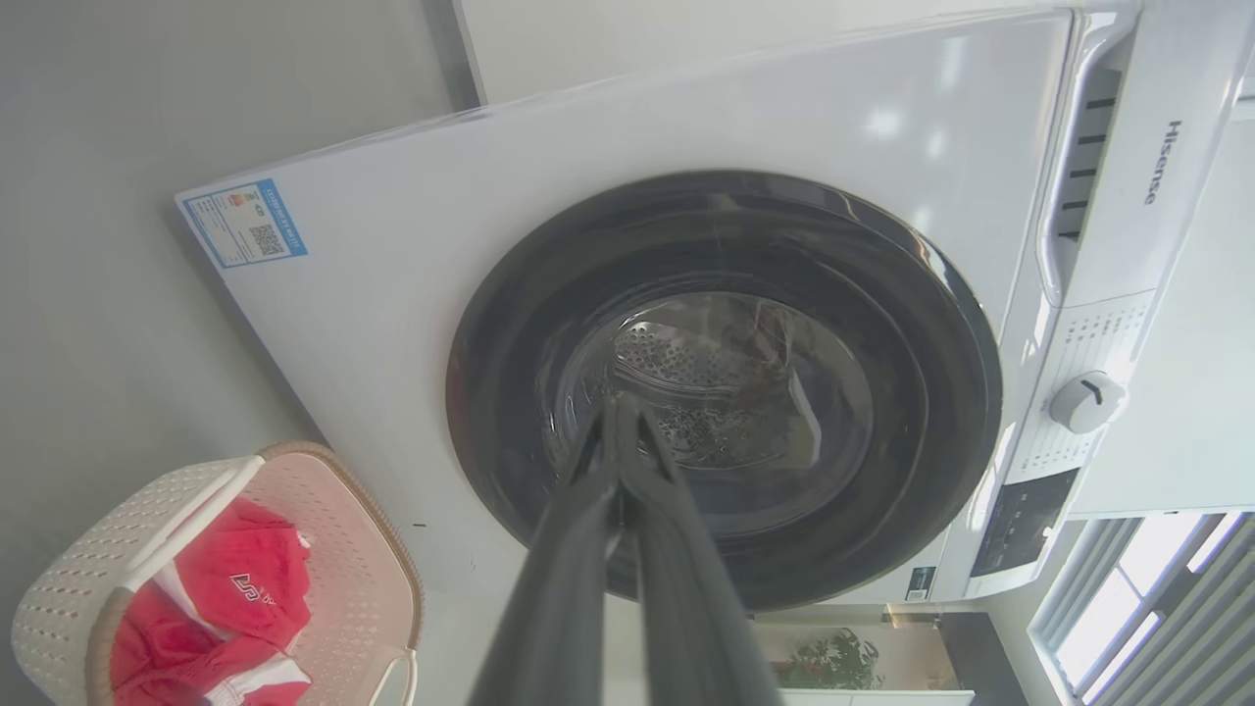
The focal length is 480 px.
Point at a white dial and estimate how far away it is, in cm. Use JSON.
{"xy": [1085, 401], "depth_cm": 41.3}
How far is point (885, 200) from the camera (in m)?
0.339
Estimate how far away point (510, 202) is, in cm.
38.1
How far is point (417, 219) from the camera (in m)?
0.402
